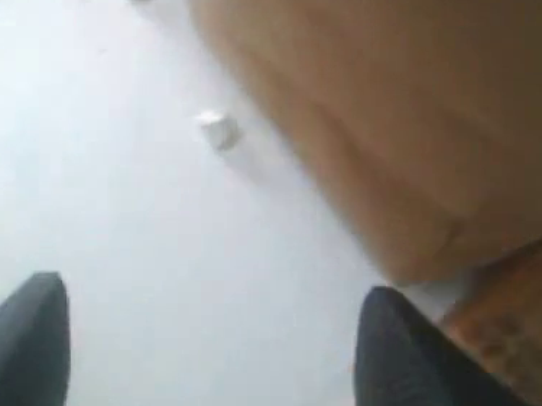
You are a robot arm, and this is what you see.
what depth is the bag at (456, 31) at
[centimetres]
23.3 cm

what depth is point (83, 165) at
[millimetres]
387 mm

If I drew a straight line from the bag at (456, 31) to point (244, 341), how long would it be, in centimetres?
19.6 cm

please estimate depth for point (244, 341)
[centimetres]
36.4 cm

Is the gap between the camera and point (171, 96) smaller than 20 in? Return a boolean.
true

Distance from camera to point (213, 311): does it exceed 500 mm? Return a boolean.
false

